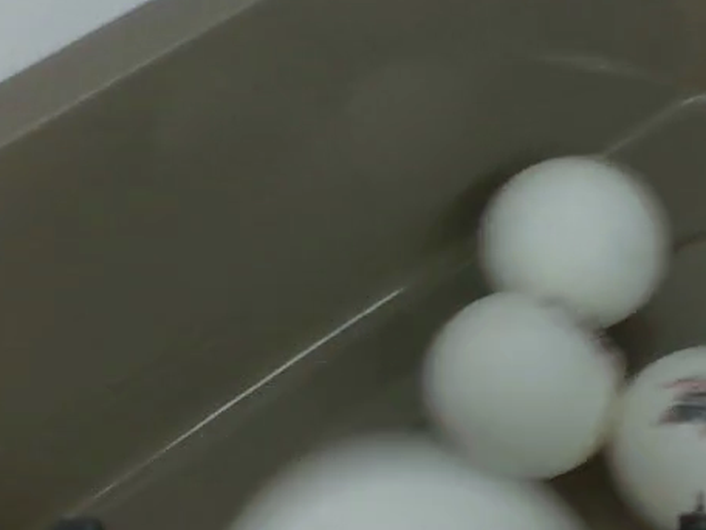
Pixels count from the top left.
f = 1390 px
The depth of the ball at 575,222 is 320 mm.
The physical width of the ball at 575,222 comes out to 44 mm.
